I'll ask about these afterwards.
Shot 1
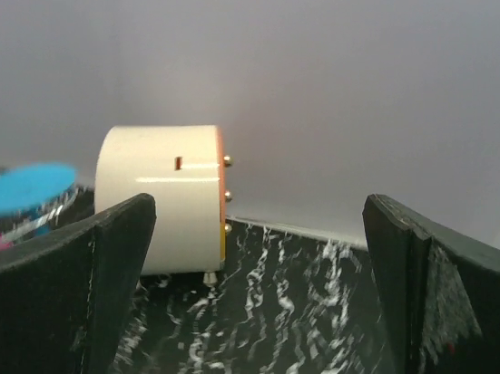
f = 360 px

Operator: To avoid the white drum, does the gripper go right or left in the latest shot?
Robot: Right
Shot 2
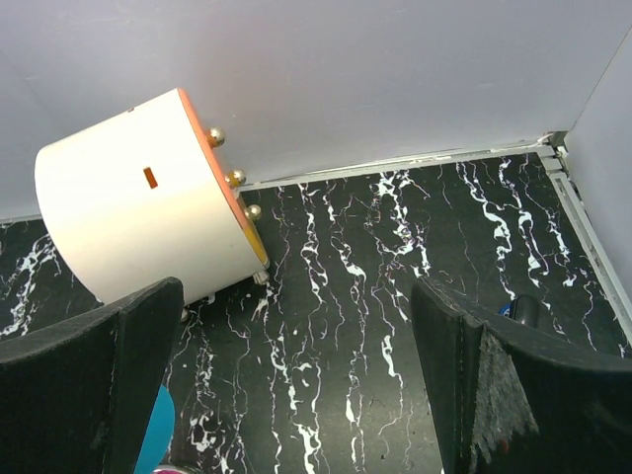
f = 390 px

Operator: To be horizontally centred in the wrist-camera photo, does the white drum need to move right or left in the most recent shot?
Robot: Right
